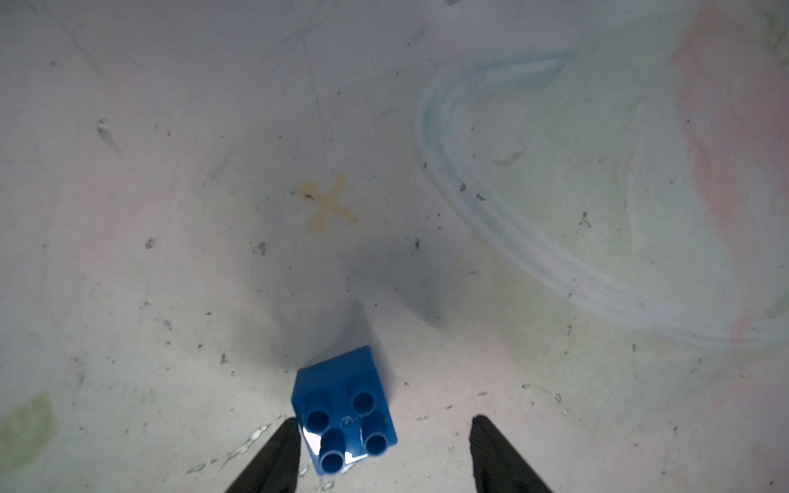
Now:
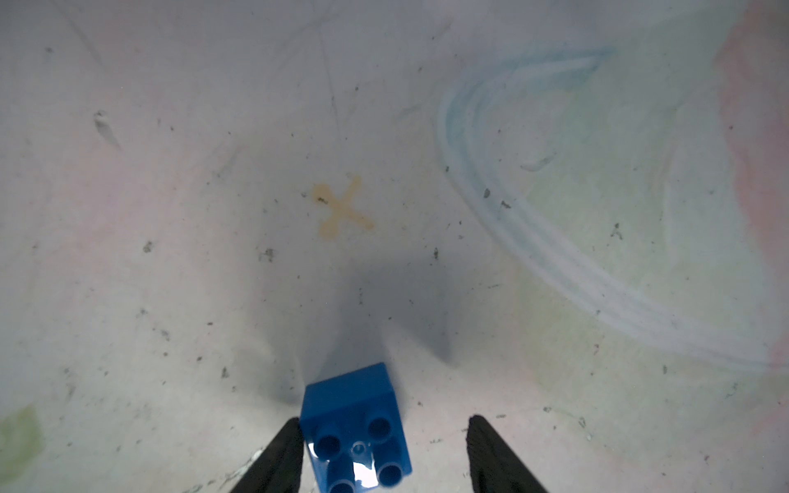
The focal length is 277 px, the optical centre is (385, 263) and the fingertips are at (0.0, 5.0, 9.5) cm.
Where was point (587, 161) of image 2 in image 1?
[555, 155]
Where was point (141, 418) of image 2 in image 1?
[148, 403]
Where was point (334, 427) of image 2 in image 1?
[323, 404]
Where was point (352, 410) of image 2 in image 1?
[339, 387]
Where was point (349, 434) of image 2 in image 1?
[337, 409]
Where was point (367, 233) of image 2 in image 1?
[353, 226]
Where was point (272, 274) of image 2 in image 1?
[265, 266]
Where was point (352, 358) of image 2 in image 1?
[341, 343]
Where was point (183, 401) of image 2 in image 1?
[186, 386]
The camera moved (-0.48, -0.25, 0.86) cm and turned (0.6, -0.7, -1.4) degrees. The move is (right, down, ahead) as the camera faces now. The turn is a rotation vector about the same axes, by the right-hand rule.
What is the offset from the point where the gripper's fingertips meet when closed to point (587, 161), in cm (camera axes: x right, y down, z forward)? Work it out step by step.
Match in image 1: (555, 155)
Lens distortion: small
Corrected for the turn = (555, 155) rotated by (-0.6, 0.7, 1.4) degrees = (562, 162)
Disparity in x = 562 - 587 = -25 px
Pixels from centre = 562 - 385 = 177 px
Depth = (focal length * move right - pixels from centre * move ahead) / disparity = (277 * (-0.48) - 177 * 0.86) / (-25) = (-132.96 - 152.22) / (-25) = -285.18 / (-25) = 11.4 cm
Right of the camera ≈ 8.3 cm
Down from the camera ≈ -3.9 cm
From the fingertips = (right, down, depth) - fingertips = (8.3, -3.9, 11.4) - (0.0, 5.0, 9.5) = (8.3, -8.9, 1.9) cm
Between the fingers? no
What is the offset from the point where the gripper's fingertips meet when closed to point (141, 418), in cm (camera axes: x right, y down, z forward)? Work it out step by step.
Match in image 1: (148, 403)
Lens distortion: small
Corrected for the turn = (148, 403) rotated by (-0.6, 0.7, 1.4) degrees = (149, 399)
Disparity in y = 399 - 418 = -19 px
Pixels from centre = 399 - 263 = 136 px
Depth = (focal length * move down - pixels from centre * move ahead) / disparity = (277 * (-0.25) - 136 * 0.86) / (-19) = (-69.25 - 116.96) / (-19) = -186.21 / (-19) = 9.8 cm
Right of the camera ≈ -8.7 cm
Down from the camera ≈ 5.1 cm
From the fingertips = (right, down, depth) - fingertips = (-8.7, 5.1, 9.8) - (0.0, 5.0, 9.5) = (-8.7, 0.1, 0.3) cm
Between the fingers? no
